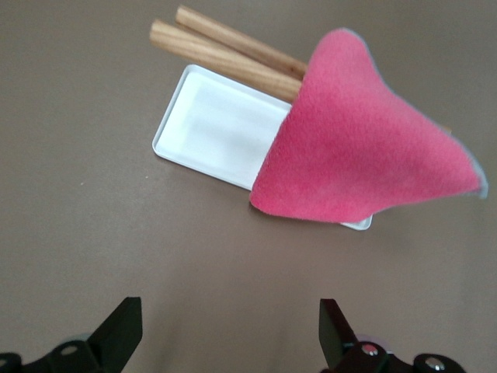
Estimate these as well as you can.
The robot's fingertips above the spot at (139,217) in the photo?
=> No.
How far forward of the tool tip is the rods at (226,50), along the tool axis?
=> Roughly 3.0 cm.
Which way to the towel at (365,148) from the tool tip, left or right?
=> Right.
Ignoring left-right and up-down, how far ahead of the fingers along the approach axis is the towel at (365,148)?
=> Roughly 1.6 cm.
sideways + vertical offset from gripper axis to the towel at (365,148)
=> Right by 7.6 cm and up by 8.5 cm.
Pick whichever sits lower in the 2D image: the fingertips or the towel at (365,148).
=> The fingertips.
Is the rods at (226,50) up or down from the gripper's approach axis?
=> Up.
